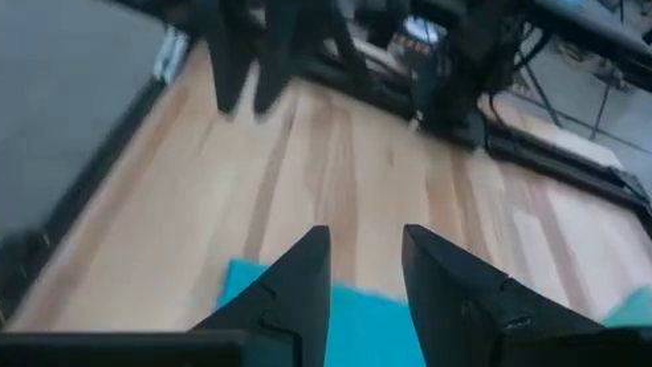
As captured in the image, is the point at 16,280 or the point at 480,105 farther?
the point at 480,105

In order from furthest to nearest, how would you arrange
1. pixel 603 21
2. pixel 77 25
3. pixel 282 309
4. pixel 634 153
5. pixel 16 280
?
1. pixel 634 153
2. pixel 603 21
3. pixel 77 25
4. pixel 16 280
5. pixel 282 309

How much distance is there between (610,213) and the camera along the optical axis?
664 mm

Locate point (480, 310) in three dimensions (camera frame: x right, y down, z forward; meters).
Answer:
(0.023, 0.019, 0.066)

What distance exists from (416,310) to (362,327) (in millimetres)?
284

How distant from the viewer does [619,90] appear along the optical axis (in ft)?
12.484

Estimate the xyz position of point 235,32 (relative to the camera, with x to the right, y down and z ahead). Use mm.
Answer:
(-61, -102, 285)

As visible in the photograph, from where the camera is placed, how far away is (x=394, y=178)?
51.9 cm

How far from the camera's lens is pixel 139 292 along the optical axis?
1.030 feet

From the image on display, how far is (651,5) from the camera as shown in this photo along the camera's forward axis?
11.501 ft

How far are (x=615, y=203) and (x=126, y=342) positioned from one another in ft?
2.671

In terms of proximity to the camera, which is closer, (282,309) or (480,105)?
(282,309)

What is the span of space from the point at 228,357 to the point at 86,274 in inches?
12.63

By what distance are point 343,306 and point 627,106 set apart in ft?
13.689

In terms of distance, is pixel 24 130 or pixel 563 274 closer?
pixel 24 130

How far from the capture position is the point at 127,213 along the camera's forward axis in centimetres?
35.1

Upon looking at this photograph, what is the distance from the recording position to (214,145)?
439 millimetres

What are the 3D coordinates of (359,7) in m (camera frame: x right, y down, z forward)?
(0.022, -0.113, 0.272)

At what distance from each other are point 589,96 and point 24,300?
13.486ft

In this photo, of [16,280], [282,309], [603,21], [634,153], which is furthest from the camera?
[634,153]

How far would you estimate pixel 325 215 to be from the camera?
43.5 cm

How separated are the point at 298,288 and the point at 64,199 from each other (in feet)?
1.090

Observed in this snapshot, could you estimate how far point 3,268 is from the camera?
9.95 inches
